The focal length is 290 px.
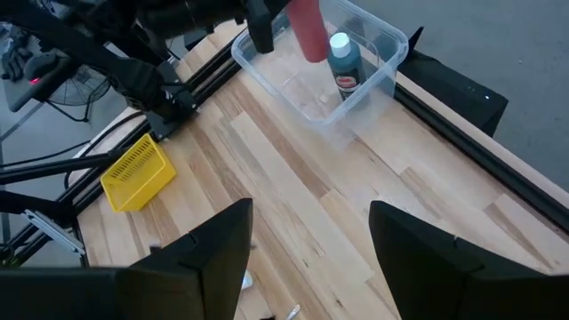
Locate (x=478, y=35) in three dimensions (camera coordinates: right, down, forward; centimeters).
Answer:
(96.2, -63.2, 142.6)

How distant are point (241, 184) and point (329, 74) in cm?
29.0

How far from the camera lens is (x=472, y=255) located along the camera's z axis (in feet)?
0.211

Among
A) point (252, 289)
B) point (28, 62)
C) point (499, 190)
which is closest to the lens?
point (499, 190)

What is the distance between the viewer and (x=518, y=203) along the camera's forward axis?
0.409m

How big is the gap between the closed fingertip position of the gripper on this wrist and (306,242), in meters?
0.405

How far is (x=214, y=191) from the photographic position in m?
0.598

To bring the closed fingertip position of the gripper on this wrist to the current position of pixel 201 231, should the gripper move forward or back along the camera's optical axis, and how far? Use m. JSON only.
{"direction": "back", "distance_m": 0.032}

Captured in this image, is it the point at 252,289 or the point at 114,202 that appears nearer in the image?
the point at 252,289

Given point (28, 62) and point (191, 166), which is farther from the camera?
point (28, 62)

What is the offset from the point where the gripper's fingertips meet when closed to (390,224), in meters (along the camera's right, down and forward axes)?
(0.021, 0.000, -0.021)

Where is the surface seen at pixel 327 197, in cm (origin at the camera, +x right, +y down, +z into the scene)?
(7.4, 6.3, 51.1)

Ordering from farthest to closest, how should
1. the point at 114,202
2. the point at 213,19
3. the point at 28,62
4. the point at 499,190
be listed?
the point at 28,62 → the point at 114,202 → the point at 499,190 → the point at 213,19

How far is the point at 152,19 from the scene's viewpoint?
33.8cm

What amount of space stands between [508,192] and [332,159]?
27.0cm

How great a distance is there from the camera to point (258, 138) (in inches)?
23.90

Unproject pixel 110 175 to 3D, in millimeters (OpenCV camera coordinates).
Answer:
(-402, 31, 660)

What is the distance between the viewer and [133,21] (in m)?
0.367

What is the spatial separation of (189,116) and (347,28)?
41.3 cm

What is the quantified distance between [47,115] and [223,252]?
10.579 feet

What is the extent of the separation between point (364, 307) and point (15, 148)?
10.591 feet

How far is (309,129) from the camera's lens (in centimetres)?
57.1

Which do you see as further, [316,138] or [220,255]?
[316,138]

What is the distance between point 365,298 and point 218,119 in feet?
1.544

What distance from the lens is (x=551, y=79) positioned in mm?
1245

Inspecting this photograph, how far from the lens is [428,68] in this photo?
0.896 metres

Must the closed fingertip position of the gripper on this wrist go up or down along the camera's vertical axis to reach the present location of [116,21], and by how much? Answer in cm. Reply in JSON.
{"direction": "up", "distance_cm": 19.2}
